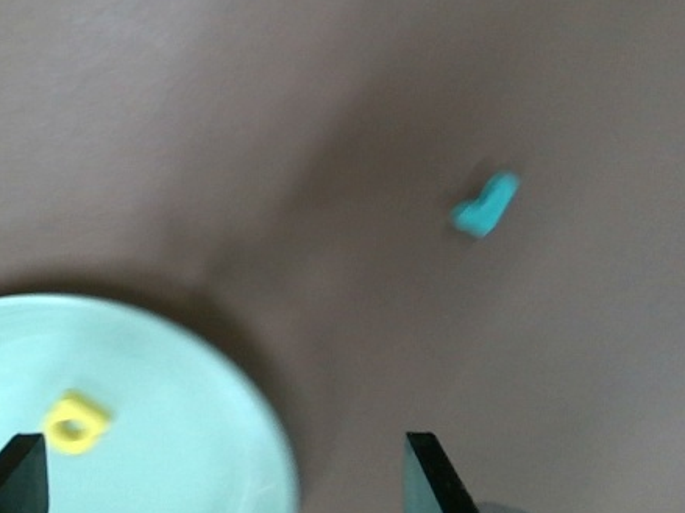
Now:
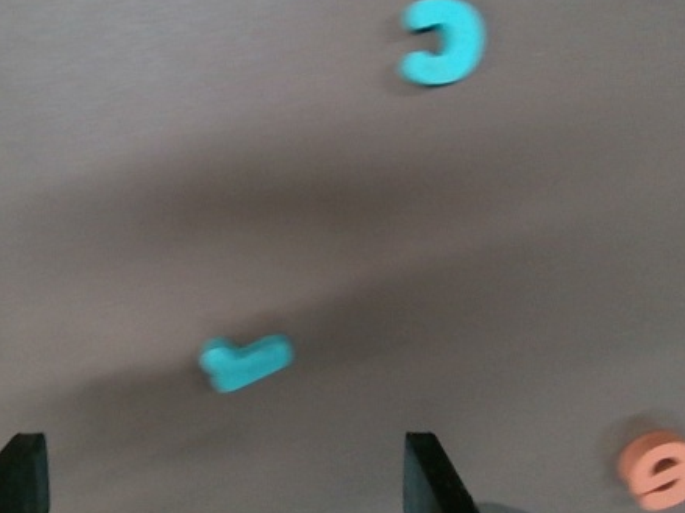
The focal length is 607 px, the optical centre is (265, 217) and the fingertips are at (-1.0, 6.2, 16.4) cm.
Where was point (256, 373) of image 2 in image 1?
[499, 207]
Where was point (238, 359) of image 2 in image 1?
[481, 207]
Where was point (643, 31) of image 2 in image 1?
out of view
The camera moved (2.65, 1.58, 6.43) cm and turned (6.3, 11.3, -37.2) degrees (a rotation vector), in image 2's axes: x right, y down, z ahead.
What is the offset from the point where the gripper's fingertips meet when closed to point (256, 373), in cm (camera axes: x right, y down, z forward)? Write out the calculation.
Match in image 1: (499, 207)
Lens distortion: small
With the camera's turn undone = (499, 207) rotated by (-6.3, -11.3, 37.2) degrees = (320, 371)
Shift in x = 320 - 256 = 64 px
Pixels from centre = 320 - 265 = 55 px
Depth = (focal length * move right - pixels from centre * move ahead) / shift = (607 * 2.65 - 55 * 6.43) / 64 = (1608.55 - 353.65) / 64 = 1254.9 / 64 = 19.6 cm
Right of the camera = (x - centre x) * depth / focal length = (256 - 265) * 19.6 / 607 = -0.3 cm
Down from the camera = (y - centre y) * depth / focal length = (373 - 217) * 19.6 / 607 = 5.0 cm
Offset = (right, down, depth) - fingertips = (-0.3, 5.0, 19.6) - (-1.0, 6.2, 16.4) = (0.7, -1.2, 3.2) cm
If I closed now, would that point be between the fingertips? no
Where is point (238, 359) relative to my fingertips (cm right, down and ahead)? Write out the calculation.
Match in image 1: (481, 207)
Lens distortion: small
With the camera's turn undone = (481, 207) rotated by (-6.3, -11.3, 37.2) degrees = (306, 361)
Shift in x = 306 - 238 = 68 px
Pixels from centre = 306 - 265 = 41 px
Depth = (focal length * move right - pixels from centre * move ahead) / shift = (607 * 2.65 - 41 * 6.43) / 68 = (1608.55 - 263.63) / 68 = 1344.92 / 68 = 19.8 cm
Right of the camera = (x - centre x) * depth / focal length = (238 - 265) * 19.8 / 607 = -0.9 cm
Down from the camera = (y - centre y) * depth / focal length = (359 - 217) * 19.8 / 607 = 4.6 cm
Offset = (right, down, depth) - fingertips = (-0.9, 4.6, 19.8) - (-1.0, 6.2, 16.4) = (0.1, -1.6, 3.4) cm
If I closed now, would that point be between the fingertips? no
